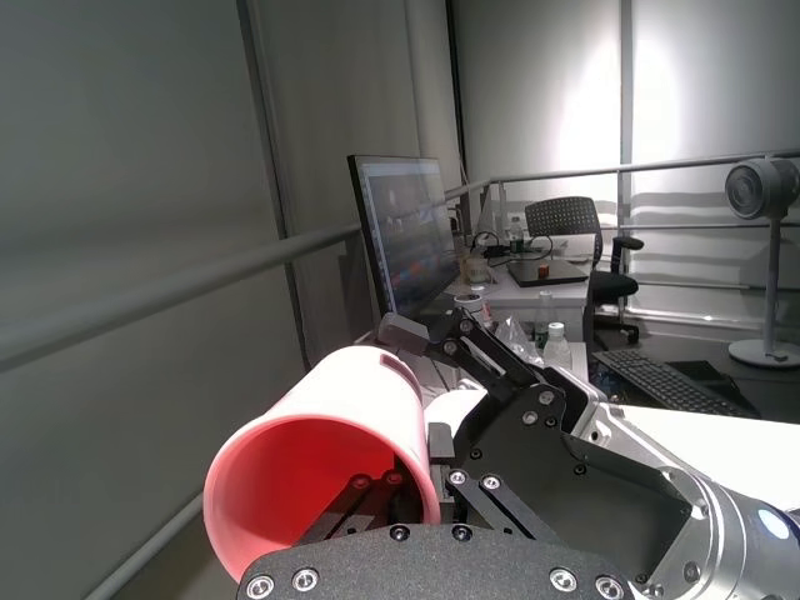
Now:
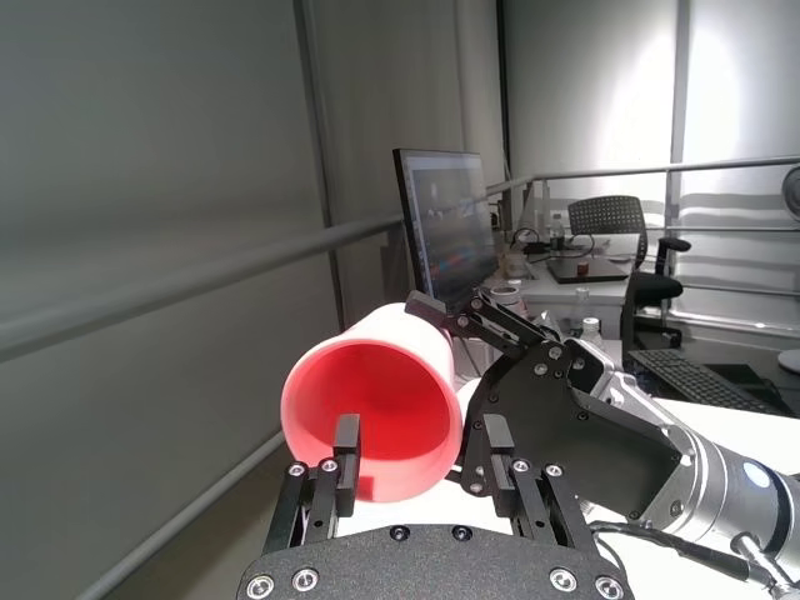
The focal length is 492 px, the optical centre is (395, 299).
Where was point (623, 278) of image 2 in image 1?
[583, 279]
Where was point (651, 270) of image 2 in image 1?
[607, 269]
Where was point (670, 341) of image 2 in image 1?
[628, 338]
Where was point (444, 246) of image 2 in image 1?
[404, 254]
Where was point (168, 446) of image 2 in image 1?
[113, 484]
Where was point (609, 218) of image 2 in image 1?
[565, 219]
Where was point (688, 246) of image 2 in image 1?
[641, 245]
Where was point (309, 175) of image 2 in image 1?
[261, 184]
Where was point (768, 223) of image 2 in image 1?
[713, 219]
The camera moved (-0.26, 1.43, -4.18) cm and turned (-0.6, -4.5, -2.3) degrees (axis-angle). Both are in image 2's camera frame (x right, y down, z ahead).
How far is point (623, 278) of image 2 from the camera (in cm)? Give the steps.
Same point in image 1: (583, 279)
Lens distortion: small
Without the rotation = (583, 279) rotated by (0.6, 4.5, 2.3) degrees = (630, 282)
Parallax in x = 630 - 623 = 7 px, too small to triangulate
Depth by eye ~ 157.5 cm
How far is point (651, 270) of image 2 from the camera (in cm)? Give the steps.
Same point in image 1: (607, 269)
Lens distortion: small
Without the rotation = (607, 269) rotated by (0.6, 4.5, 2.3) degrees = (656, 272)
Parallax in x = 656 - 651 = 5 px, too small to triangulate
Depth by eye ~ 291.2 cm
